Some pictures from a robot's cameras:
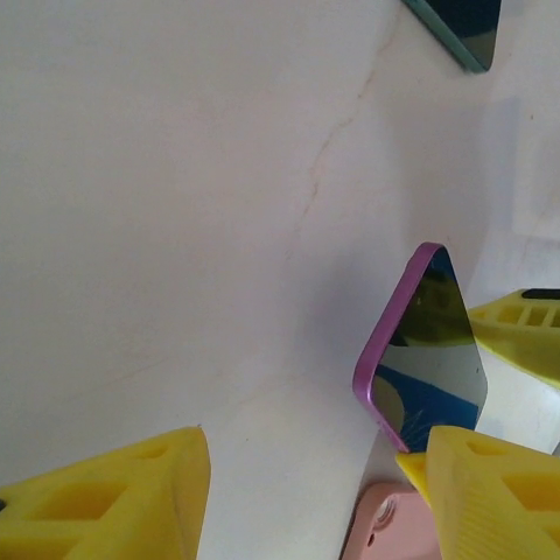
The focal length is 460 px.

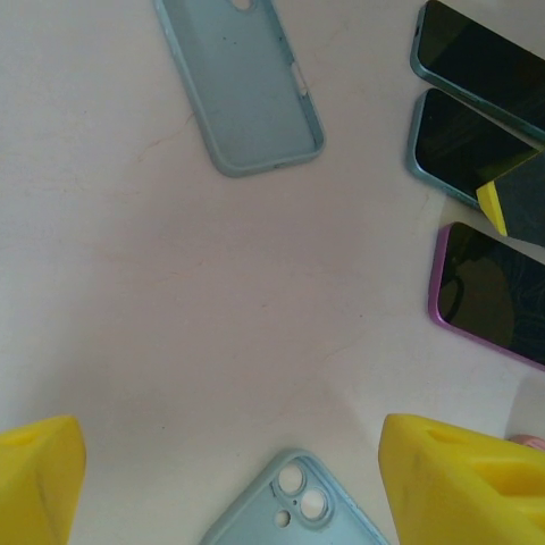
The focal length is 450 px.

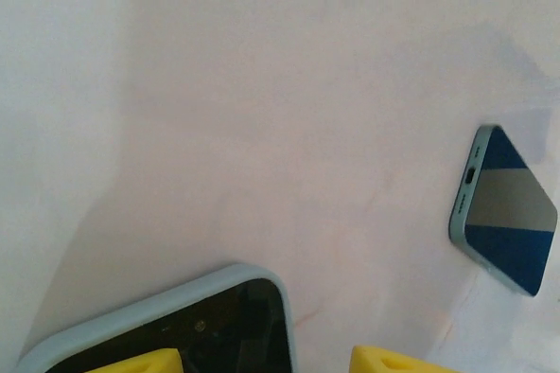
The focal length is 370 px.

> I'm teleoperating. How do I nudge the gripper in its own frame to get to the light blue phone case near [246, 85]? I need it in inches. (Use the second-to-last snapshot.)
0.4 inches right; 2.2 inches up; 9.0 inches forward
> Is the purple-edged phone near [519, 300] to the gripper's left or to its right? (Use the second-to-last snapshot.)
right
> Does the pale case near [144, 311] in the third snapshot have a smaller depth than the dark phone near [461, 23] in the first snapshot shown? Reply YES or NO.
YES
